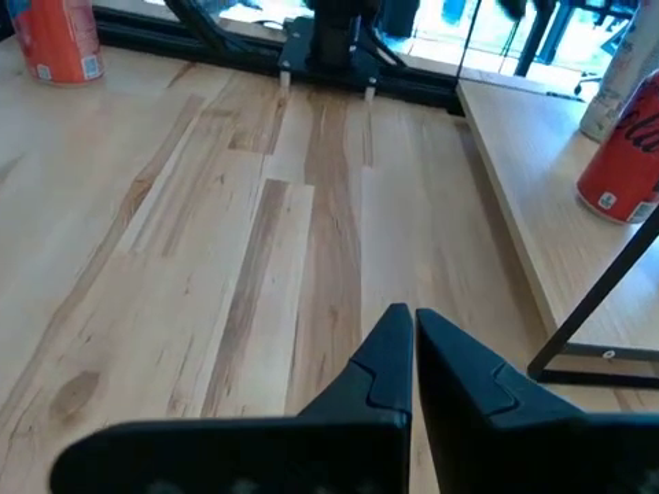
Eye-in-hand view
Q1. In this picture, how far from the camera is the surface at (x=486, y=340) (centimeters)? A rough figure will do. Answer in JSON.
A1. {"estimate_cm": 31}

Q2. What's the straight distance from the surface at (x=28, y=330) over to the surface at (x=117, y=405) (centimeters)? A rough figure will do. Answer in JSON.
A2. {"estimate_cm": 8}

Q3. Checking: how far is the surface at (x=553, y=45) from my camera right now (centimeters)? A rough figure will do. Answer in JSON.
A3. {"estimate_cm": 313}

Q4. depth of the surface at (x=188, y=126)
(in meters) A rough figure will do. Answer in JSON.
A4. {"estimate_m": 0.46}

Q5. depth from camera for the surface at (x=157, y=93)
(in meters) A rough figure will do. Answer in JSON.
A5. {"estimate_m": 0.50}

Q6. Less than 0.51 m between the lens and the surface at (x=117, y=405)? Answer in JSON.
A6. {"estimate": true}

